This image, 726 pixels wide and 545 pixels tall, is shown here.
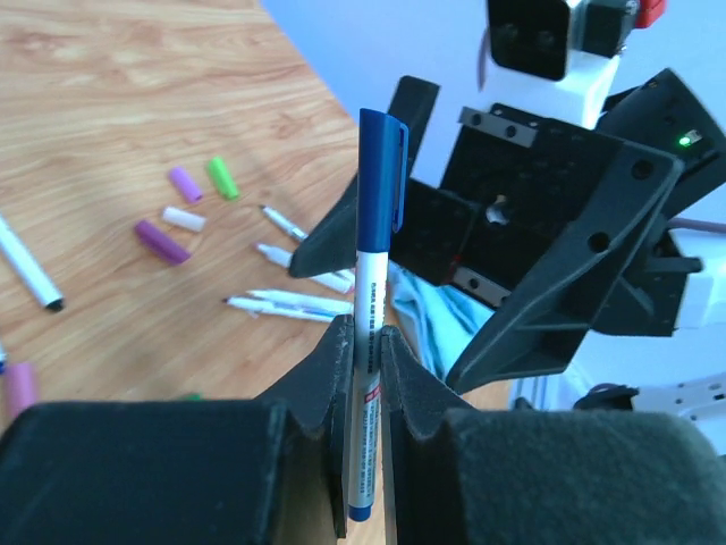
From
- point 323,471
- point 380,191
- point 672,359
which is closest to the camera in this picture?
point 323,471

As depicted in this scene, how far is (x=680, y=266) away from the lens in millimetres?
263

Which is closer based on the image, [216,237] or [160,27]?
[216,237]

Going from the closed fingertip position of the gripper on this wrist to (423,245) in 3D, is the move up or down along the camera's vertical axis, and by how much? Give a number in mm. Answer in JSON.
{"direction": "up", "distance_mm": 35}

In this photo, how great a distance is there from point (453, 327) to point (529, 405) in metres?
0.175

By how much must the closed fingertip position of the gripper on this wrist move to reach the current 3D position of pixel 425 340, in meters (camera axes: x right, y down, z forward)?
(0.059, 0.047, 0.311)

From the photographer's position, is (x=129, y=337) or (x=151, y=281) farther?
(x=151, y=281)

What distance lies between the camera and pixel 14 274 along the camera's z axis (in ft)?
0.829

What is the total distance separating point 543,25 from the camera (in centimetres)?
19.2

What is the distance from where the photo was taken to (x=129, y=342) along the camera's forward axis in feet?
0.913

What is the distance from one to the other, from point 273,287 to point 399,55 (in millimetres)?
434

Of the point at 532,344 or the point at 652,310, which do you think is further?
the point at 652,310

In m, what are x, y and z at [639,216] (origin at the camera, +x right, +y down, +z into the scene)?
(0.102, -0.023, 0.167)

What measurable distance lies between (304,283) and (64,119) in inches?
8.82

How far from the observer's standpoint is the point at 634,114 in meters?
0.240

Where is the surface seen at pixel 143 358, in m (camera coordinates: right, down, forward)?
(-0.144, 0.052, 0.280)

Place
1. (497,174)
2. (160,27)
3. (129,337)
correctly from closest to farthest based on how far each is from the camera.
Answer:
(497,174)
(129,337)
(160,27)

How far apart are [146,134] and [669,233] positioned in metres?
0.401

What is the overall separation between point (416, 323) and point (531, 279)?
0.967ft

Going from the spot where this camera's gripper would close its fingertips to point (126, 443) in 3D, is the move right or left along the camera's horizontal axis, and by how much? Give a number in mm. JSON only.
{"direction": "left", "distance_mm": 17}

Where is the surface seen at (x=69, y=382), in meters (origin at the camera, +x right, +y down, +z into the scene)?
(-0.168, 0.059, 0.246)

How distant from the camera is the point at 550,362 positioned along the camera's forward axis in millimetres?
197

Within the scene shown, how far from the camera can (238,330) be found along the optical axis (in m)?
0.338

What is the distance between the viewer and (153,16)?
45.2cm

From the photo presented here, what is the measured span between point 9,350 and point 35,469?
0.265m

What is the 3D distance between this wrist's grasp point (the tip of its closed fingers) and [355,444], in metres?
0.039

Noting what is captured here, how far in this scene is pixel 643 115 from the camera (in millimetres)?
237
